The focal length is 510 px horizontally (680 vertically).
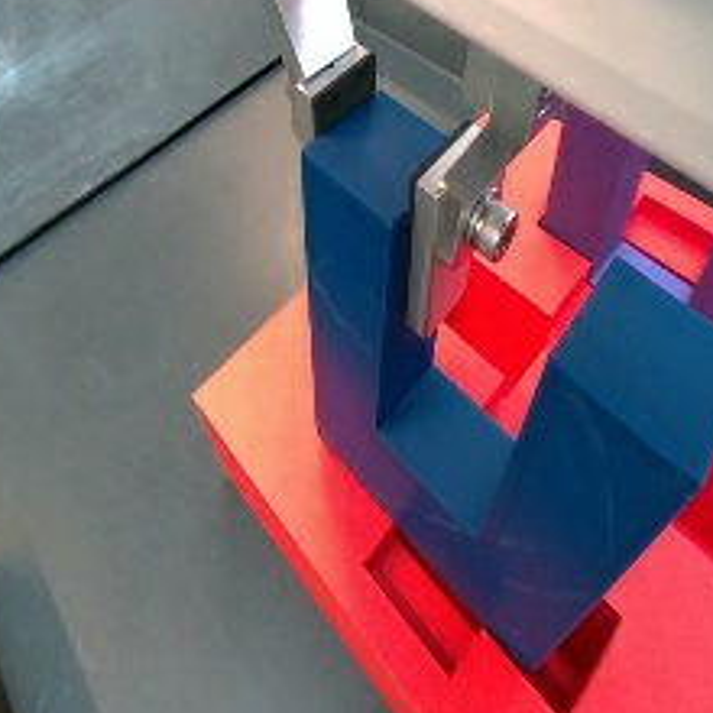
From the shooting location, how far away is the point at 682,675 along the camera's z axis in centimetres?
15.6

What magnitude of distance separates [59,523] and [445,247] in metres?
0.236

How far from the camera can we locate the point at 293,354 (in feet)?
0.747

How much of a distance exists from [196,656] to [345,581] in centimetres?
8.9

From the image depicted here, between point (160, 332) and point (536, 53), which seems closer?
point (536, 53)

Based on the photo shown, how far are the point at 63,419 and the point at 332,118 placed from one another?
0.769ft

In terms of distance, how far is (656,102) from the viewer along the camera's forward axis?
0.204 ft

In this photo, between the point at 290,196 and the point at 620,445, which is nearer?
the point at 620,445

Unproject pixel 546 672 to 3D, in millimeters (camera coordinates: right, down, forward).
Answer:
(72, 90, 190)

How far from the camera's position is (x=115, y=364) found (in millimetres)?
303

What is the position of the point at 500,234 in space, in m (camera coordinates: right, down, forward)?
(0.032, -0.020, 0.114)

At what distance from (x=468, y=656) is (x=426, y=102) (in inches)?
12.90

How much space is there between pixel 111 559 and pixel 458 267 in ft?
0.683

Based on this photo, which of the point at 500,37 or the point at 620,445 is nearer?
the point at 500,37

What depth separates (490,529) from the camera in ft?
0.478

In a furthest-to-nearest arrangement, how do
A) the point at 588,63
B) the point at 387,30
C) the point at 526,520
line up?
the point at 387,30 → the point at 526,520 → the point at 588,63

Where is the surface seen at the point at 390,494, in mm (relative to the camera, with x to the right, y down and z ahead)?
(12, 38, 185)

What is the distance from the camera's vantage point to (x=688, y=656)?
0.158m

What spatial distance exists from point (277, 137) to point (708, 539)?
13.22 inches

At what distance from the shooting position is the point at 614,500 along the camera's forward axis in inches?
4.16

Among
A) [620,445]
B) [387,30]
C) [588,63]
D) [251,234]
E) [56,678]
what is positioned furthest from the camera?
[387,30]

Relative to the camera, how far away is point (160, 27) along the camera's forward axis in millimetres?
399

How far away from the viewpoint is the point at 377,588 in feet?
0.580
